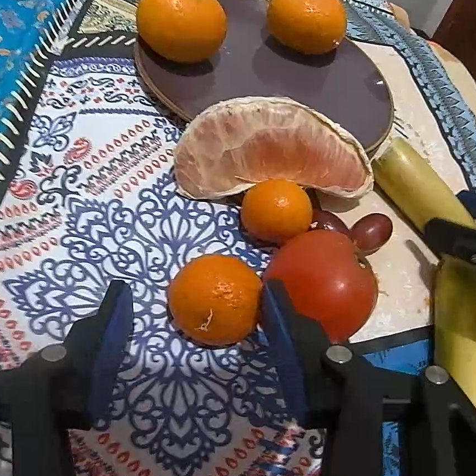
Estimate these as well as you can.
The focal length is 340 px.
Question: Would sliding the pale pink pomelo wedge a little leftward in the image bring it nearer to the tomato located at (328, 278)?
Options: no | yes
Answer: no

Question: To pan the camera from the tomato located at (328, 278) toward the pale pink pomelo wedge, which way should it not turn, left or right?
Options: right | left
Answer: right

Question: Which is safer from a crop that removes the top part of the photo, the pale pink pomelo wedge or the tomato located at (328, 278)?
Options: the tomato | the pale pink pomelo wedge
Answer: the tomato

